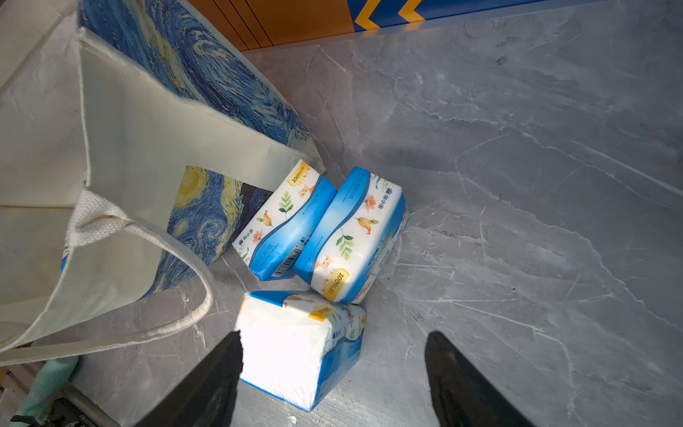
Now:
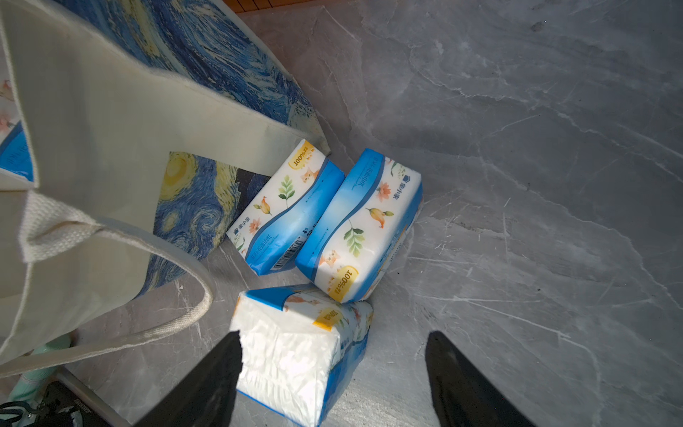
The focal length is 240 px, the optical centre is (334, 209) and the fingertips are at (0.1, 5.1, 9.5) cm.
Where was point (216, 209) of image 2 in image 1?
[221, 219]
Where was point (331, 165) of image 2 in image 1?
[325, 182]
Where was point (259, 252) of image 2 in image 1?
[262, 260]
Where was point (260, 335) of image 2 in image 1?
[262, 328]
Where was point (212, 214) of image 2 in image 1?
[217, 224]
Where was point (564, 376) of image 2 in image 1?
[540, 368]
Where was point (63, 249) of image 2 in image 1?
[99, 238]
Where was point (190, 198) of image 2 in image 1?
[200, 207]
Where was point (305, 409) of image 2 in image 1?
[302, 392]
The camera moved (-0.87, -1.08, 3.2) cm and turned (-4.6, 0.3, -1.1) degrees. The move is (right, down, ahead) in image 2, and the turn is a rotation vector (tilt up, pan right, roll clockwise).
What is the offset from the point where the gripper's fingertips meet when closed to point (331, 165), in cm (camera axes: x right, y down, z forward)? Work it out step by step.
Match in image 1: (325, 182)
Lens distortion: small
With the camera's turn undone = (325, 182) rotated by (4.6, -0.3, 1.1) degrees = (324, 162)
Parallax in x = 324 - 331 = -7 px, too small to triangulate
Depth by eye ~ 24.7 cm
Right of the camera ~ -0.3 cm
Down from the camera ~ -4.1 cm
From the fingertips = (right, down, depth) - fingertips = (-0.3, -4.1, 24.7) - (0.1, 5.1, 9.5) = (-0.4, -9.2, 15.2) cm
Between the fingers? no
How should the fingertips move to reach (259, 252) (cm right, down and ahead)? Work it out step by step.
Match in image 1: (262, 260)
Lens distortion: small, but non-square pixels can throw off triangulation
Depth by eye ~ 24.9 cm
Right of the camera ~ -7.8 cm
Down from the camera ~ 4.2 cm
From the fingertips = (right, down, depth) - fingertips = (-7.8, 4.2, 24.9) - (0.1, 5.1, 9.5) = (-7.9, -0.9, 15.4) cm
Between the fingers? no
